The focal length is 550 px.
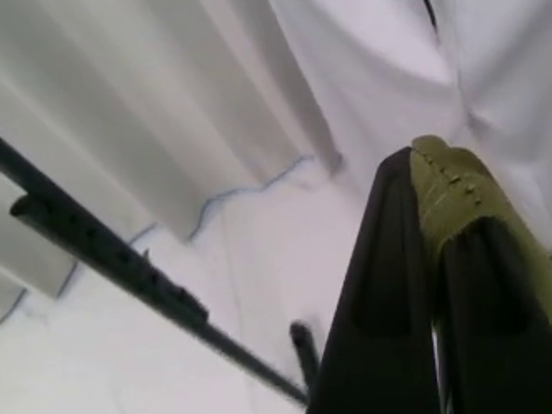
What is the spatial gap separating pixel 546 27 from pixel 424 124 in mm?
205

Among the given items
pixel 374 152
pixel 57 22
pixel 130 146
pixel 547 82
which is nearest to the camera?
pixel 547 82

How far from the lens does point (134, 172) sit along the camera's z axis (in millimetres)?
1320

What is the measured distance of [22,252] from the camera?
1.473 meters

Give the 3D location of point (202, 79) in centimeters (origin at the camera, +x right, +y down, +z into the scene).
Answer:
(-15.4, -27.9, 121.8)

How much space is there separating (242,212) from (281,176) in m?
0.141

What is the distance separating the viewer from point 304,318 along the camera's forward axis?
47.49 inches

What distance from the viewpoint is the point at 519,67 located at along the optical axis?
0.428m

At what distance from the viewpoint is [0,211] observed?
4.614 ft

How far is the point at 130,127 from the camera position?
4.217 feet

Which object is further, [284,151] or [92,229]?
[284,151]

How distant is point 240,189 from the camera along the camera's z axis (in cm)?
151.9

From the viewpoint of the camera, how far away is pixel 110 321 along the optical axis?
1437 mm

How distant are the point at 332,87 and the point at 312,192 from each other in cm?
77.9

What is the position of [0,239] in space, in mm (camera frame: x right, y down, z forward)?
(-644, 75, 1426)

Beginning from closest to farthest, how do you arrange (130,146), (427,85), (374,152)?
1. (427,85)
2. (374,152)
3. (130,146)

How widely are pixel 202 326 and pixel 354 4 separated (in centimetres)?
43.2

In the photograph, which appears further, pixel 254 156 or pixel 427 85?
pixel 254 156

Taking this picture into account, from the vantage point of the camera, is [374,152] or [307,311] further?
[307,311]

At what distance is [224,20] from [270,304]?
62.3cm

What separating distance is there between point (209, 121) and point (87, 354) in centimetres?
62.9

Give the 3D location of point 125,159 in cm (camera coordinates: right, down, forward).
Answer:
(-33.0, -10.9, 129.7)

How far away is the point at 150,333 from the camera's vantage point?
1.363 m
